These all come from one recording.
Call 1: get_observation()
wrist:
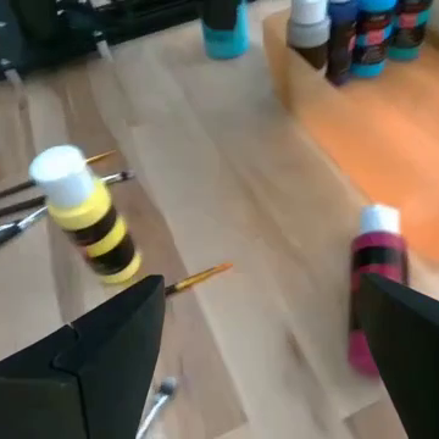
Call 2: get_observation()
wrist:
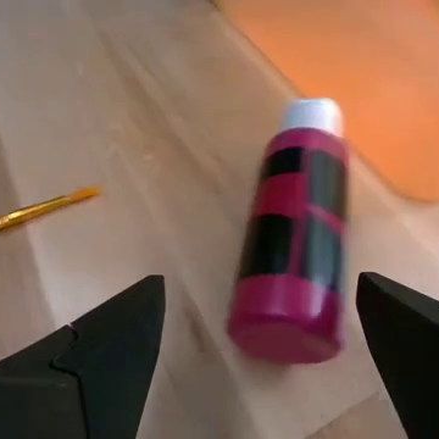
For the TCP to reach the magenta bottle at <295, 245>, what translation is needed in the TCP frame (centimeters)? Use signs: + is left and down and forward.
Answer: (-0.7, -1.0, 0.4)
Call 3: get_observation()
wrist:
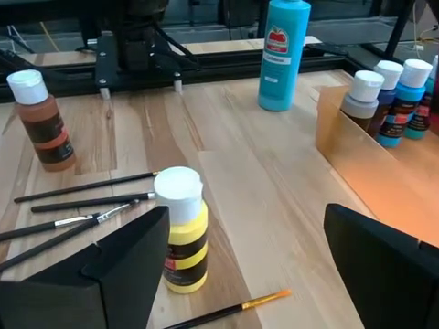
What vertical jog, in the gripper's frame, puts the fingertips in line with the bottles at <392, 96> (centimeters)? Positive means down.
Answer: -1.3
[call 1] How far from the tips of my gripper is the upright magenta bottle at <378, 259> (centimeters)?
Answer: 13.6
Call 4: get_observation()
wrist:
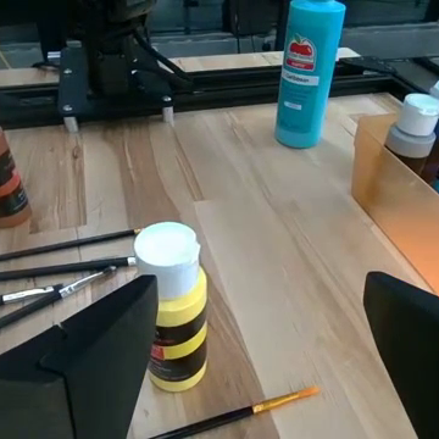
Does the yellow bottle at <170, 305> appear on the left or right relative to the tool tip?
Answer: left
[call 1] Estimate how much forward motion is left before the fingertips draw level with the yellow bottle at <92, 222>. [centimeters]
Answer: 11.0
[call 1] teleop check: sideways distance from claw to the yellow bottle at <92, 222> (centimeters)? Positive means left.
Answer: 8.9
